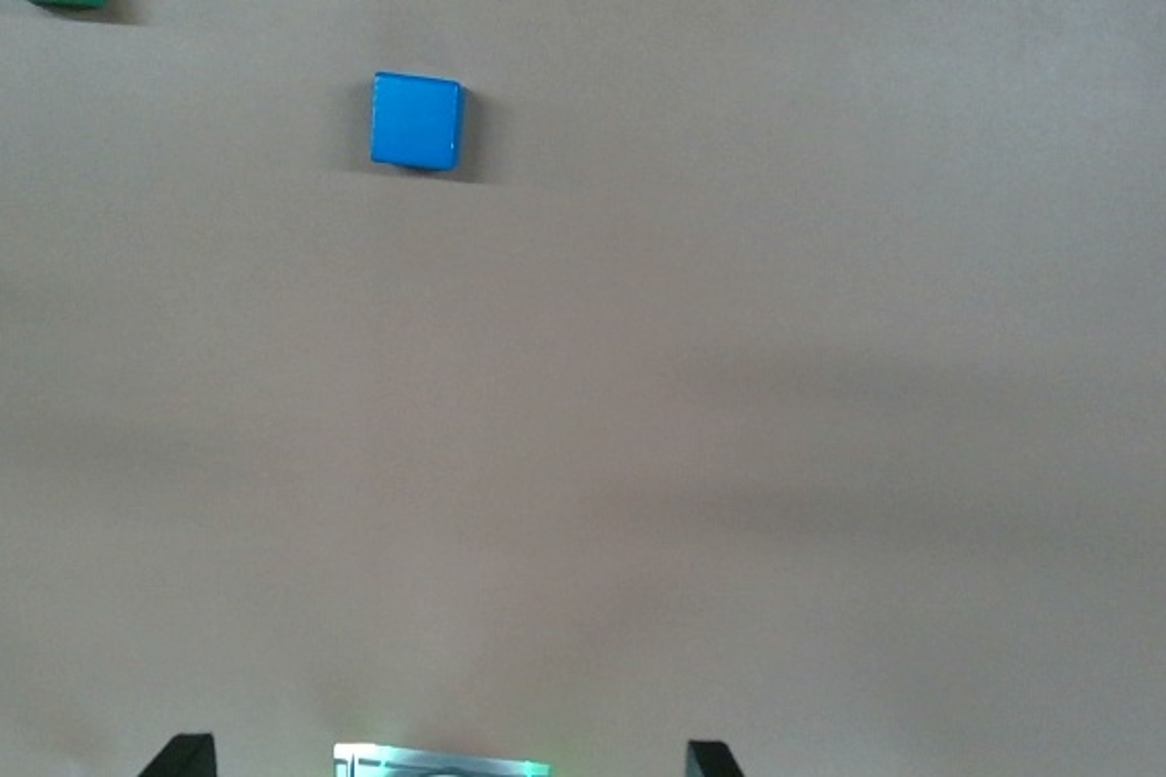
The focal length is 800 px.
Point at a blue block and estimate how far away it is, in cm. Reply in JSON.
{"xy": [417, 108], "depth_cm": 47.0}
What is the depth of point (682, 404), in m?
0.585
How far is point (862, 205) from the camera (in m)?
0.527
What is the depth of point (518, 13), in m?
0.489
